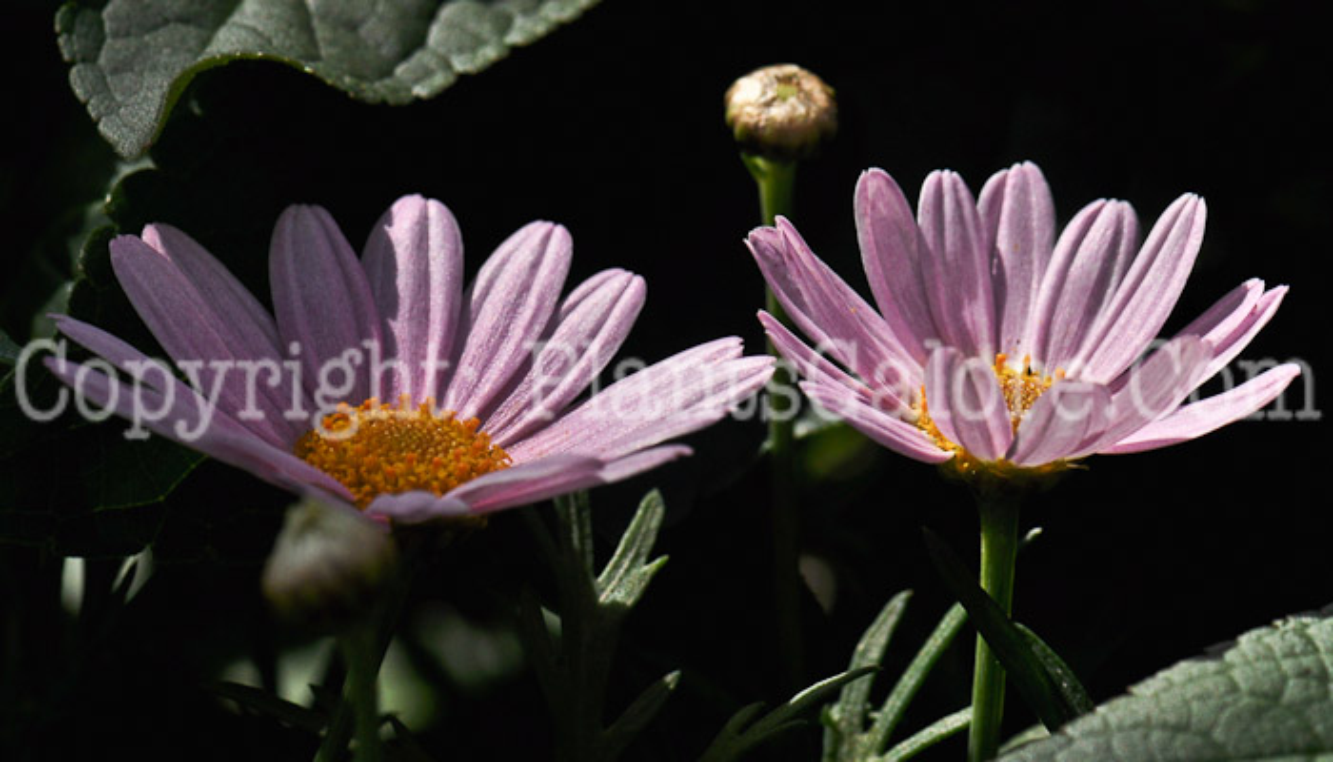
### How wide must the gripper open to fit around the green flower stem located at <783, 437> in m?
0.002 m.

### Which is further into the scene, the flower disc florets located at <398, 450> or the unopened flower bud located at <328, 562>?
The flower disc florets.

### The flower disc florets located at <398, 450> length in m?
0.016 m.

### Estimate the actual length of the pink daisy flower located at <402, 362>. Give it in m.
0.053 m.

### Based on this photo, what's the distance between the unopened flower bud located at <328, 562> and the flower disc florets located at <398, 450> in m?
0.041 m.

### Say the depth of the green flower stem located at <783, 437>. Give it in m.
0.192 m.

